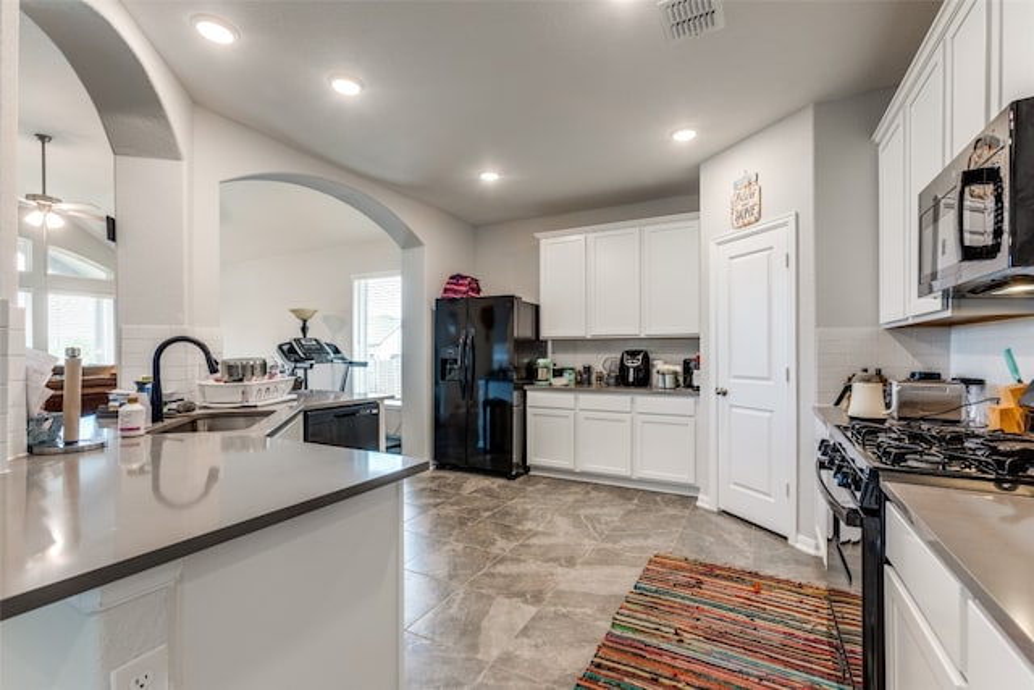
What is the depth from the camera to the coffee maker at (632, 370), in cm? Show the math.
Edge pixels: (634, 349), (634, 387)
Real span parallel to the image plane ~ 35.4 cm
Span in pixels = 387 - 349 = 38 px
Focal length ~ 460 px
Distance from the camera = focal length * real span / span in pixels = 460 * 35.4 / 38 = 428.5 cm
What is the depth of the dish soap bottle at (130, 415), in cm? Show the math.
Edge pixels: (132, 395), (132, 436)
Real span parallel to the image plane ~ 14.1 cm
Span in pixels = 436 - 395 = 41 px
Distance from the camera = focal length * real span / span in pixels = 460 * 14.1 / 41 = 158.2 cm
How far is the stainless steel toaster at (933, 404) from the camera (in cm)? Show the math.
Edge pixels: (891, 398), (965, 402)
Real span parallel to the image plane ~ 31.8 cm
Span in pixels = sqrt((965 - 891)**2 + (402 - 398)**2) = 74 px
Distance from the camera = focal length * real span / span in pixels = 460 * 31.8 / 74 = 197.7 cm
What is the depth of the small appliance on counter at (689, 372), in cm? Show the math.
Edge pixels: (696, 354), (696, 391)
Real span parallel to the image plane ~ 32.3 cm
Span in pixels = 391 - 354 = 37 px
Distance from the camera = focal length * real span / span in pixels = 460 * 32.3 / 37 = 401.6 cm
